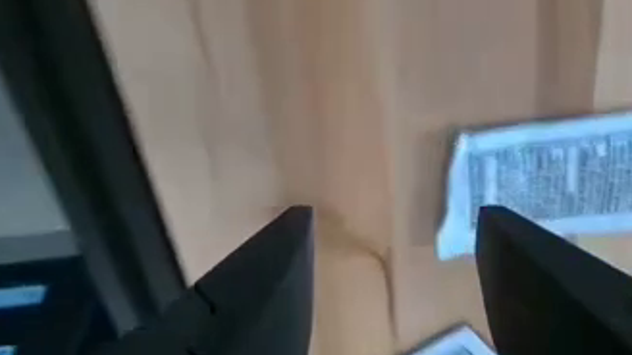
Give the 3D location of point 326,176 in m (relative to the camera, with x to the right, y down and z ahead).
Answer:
(0.002, 0.000, 0.135)

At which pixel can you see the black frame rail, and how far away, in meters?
[56,64], 0.119 meters

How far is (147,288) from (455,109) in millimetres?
85

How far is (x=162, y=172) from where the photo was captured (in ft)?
0.439

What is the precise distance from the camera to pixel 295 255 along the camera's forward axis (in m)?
0.086

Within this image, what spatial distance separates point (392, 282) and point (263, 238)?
0.069 m

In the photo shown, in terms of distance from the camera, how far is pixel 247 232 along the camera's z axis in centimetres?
14.4

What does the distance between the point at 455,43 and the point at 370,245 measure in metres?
0.053

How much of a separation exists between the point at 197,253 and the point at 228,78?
47 mm

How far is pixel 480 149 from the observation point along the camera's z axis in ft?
0.428

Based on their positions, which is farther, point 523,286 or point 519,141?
point 519,141

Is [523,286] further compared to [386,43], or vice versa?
[386,43]

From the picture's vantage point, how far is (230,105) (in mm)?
124

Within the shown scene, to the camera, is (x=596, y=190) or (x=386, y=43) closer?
(x=386, y=43)

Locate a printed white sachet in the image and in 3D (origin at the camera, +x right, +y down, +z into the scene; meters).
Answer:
(594, 176), at (0.061, 0.000, 0.135)

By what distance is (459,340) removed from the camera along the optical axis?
0.167 meters

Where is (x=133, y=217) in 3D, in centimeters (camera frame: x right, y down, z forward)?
(-4.0, 0.8, 14.1)

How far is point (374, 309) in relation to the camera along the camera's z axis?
160mm

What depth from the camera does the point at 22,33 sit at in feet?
0.377
